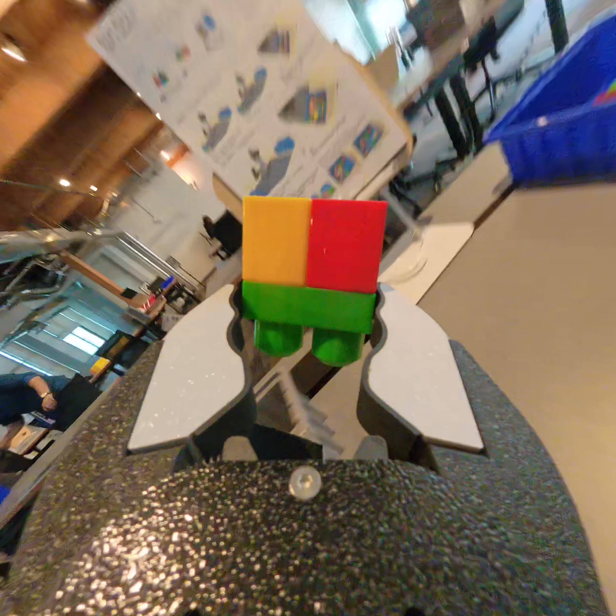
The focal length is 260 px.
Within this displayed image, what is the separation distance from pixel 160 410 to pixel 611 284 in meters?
0.42

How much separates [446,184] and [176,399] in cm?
243.6

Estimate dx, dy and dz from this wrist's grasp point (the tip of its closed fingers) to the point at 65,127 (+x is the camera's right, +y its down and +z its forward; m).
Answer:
(-3.824, -2.837, 3.930)

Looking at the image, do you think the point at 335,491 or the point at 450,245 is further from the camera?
the point at 450,245

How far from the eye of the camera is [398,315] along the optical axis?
10.0cm

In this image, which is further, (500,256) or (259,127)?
(259,127)

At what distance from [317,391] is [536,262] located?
0.39 metres

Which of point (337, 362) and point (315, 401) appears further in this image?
point (315, 401)

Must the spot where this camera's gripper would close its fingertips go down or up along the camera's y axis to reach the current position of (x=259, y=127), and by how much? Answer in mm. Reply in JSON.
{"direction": "up", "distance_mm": 299}

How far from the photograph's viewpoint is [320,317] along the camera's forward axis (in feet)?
0.39

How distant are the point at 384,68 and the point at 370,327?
2.16 metres

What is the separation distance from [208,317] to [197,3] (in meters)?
0.57

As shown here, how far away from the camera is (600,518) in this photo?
0.616 feet

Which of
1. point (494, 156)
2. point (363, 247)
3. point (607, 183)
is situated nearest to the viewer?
point (363, 247)

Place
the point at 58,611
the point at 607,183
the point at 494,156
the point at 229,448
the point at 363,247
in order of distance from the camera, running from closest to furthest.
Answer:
the point at 58,611, the point at 229,448, the point at 363,247, the point at 607,183, the point at 494,156

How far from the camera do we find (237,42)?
0.41m

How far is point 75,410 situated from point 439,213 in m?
3.37

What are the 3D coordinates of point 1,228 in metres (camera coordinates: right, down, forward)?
(-4.861, -1.254, 4.098)

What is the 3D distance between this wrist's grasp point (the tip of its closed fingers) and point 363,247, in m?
0.04

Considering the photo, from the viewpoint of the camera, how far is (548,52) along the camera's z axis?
232.2 centimetres

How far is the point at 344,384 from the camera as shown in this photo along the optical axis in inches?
17.22

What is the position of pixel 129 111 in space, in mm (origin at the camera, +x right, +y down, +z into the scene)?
(-3381, -3715, 4894)

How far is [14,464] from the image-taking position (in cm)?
285.1

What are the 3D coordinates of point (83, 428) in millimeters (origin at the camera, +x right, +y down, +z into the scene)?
(-54, 29, 62)

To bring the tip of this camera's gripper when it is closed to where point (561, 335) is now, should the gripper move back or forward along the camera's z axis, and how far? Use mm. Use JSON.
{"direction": "forward", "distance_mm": 133}

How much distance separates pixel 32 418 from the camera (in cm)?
317.7

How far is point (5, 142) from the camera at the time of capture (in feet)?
9.91
